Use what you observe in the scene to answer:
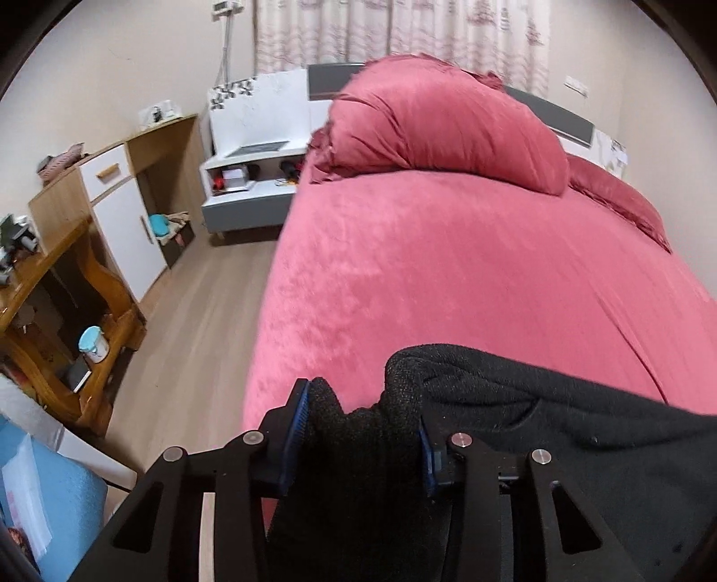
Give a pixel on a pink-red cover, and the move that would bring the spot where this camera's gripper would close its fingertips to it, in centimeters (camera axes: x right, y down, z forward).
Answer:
(448, 269), offset (13.2, -9.1, 24.3)

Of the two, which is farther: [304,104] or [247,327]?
[304,104]

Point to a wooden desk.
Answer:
(49, 286)

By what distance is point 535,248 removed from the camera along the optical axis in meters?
0.427

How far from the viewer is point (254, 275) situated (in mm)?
1161

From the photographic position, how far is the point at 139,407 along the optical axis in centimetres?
67.2

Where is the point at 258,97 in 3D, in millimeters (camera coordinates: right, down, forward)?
(-506, -1097, 1046)

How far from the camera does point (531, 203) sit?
0.597m

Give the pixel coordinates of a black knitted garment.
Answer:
(560, 430)

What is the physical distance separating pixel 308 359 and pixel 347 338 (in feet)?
0.160

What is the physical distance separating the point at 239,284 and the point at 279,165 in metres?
0.712

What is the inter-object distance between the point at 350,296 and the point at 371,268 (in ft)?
0.204

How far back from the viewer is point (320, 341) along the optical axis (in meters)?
0.292

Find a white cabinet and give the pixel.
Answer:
(121, 215)

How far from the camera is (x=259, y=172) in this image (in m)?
1.327

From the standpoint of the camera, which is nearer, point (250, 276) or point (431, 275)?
point (431, 275)

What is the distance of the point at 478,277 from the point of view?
1.180 ft

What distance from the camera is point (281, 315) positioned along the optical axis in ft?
1.071

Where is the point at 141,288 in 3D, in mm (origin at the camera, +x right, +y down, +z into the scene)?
(-931, -86, 921)

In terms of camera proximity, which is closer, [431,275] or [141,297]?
[431,275]

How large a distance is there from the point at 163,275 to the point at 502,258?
4.503 feet

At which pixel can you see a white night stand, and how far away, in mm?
(251,179), 1294 mm
